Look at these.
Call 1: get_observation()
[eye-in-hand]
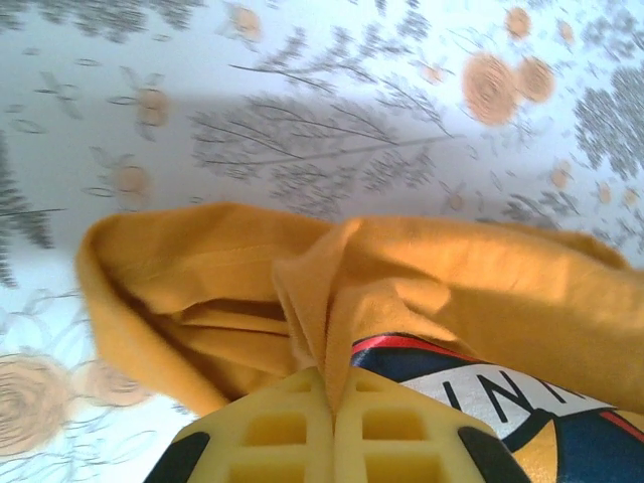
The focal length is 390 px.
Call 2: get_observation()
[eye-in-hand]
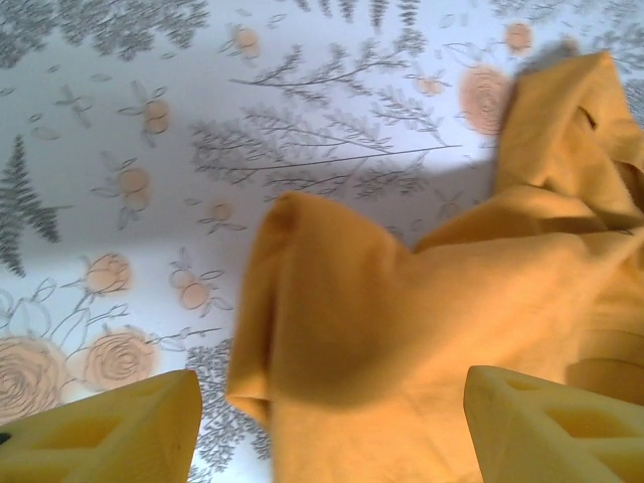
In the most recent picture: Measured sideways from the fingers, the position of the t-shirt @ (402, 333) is 2.3 cm right.
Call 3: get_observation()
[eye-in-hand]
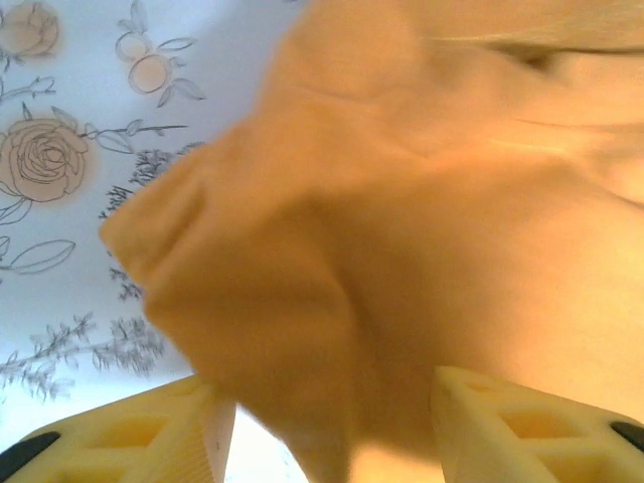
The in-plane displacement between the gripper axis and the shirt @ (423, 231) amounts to 2.9 cm right and 2.1 cm up.
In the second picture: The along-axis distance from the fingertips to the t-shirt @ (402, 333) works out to 3.3 cm.
